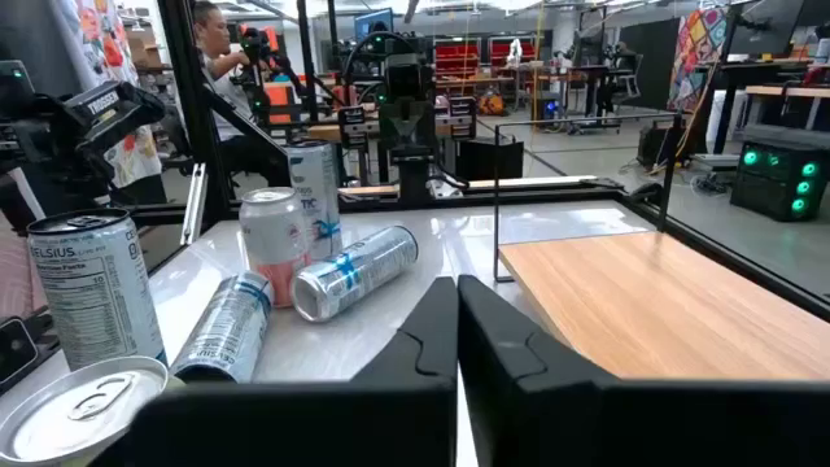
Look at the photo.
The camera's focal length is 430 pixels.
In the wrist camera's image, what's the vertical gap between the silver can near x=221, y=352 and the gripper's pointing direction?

5.4 inches down

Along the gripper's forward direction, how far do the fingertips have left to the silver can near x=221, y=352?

6.5 inches

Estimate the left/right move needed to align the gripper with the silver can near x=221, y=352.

6.1 inches left

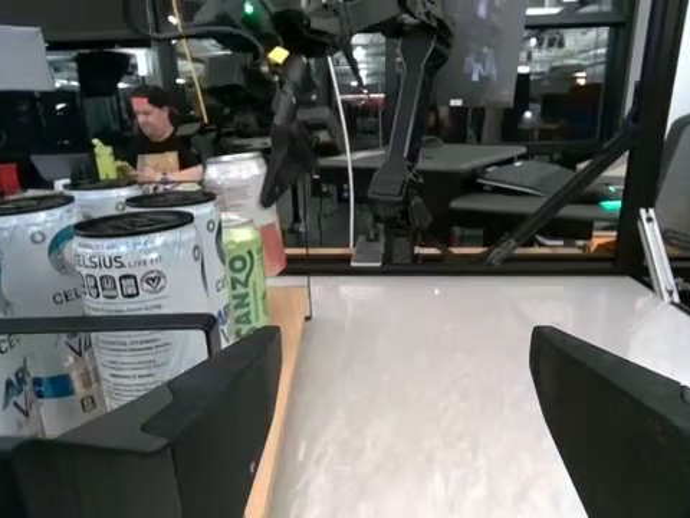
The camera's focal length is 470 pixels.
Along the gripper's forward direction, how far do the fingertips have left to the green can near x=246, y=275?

10.3 inches

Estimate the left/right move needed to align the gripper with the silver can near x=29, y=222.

8.1 inches left

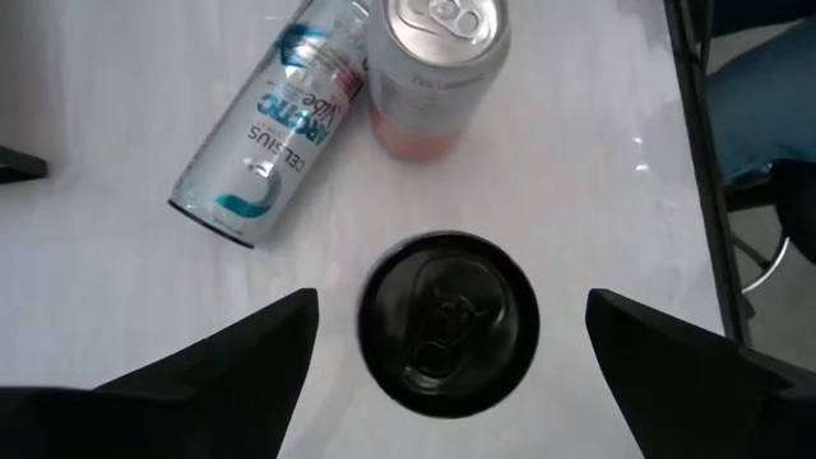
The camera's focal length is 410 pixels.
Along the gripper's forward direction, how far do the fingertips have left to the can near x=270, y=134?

5.1 inches

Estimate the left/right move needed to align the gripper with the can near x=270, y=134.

3.4 inches left

